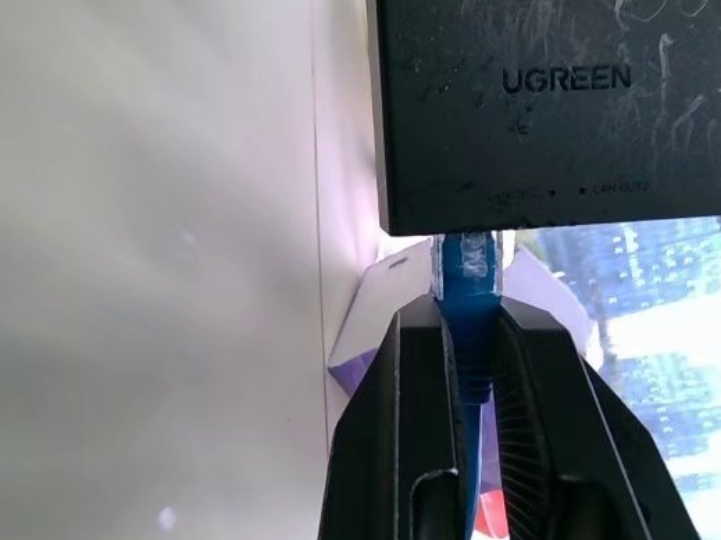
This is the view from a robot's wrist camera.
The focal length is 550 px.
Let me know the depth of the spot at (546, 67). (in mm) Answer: Its depth is about 71 millimeters.
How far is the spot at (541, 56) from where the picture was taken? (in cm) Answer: Depth: 7.1 centimeters.
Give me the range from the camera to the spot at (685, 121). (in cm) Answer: Looks like 7.3 centimeters.
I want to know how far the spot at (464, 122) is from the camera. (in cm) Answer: Somewhere near 7.2 centimeters.
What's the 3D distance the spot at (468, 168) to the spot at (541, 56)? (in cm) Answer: Around 1.7 centimeters.
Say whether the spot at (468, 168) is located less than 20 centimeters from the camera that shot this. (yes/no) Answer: yes
